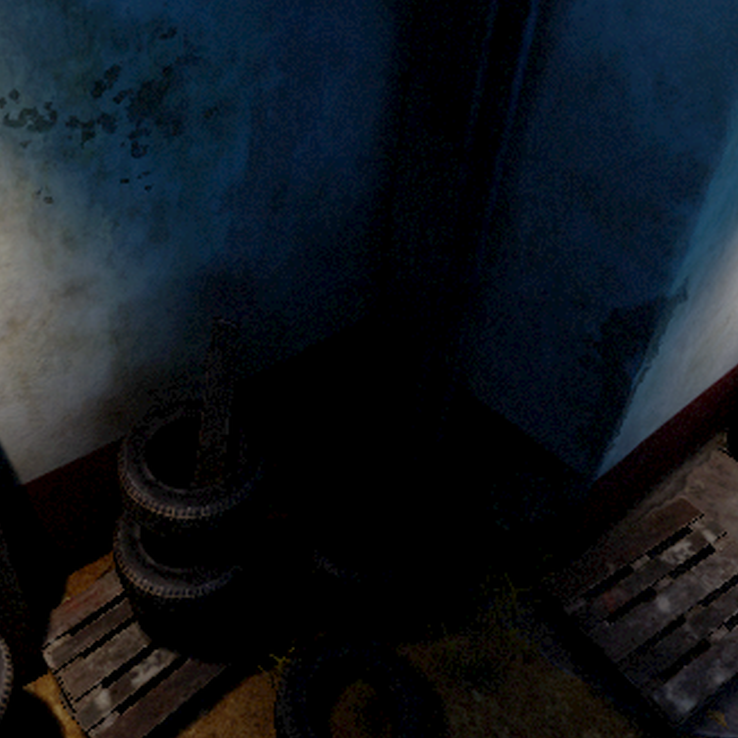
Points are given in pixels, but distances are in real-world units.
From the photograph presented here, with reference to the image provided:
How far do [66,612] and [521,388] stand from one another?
8.66 feet

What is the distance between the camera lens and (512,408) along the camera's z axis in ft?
13.8

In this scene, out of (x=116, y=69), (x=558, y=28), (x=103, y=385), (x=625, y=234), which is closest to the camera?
(x=116, y=69)

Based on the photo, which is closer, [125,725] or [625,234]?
[625,234]

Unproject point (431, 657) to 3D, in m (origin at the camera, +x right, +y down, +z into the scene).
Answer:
(0.28, 1.43, 4.09)

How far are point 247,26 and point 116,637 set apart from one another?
301 centimetres

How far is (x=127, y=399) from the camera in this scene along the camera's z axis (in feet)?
12.0

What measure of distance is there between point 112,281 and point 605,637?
3.06 meters

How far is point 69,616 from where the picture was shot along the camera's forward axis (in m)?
3.80

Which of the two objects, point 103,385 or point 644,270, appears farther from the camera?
point 103,385

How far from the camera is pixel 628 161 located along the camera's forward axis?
3048mm

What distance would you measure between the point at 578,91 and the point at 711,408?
2748mm

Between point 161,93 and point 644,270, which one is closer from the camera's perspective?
point 161,93

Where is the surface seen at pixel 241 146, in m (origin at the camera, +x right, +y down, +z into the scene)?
(-0.60, -1.04, 3.20)

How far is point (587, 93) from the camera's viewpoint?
303 centimetres

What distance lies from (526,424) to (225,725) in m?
2.12

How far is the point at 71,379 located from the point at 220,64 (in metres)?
1.61

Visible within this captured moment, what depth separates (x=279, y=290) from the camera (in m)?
3.97

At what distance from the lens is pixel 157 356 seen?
3618 mm

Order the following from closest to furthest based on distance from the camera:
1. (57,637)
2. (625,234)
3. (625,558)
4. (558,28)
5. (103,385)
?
(558,28)
(625,234)
(103,385)
(57,637)
(625,558)

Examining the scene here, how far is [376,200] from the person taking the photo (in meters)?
4.10

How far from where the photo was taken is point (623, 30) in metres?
2.80

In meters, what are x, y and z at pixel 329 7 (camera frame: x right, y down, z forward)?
(-0.18, -1.65, 3.08)
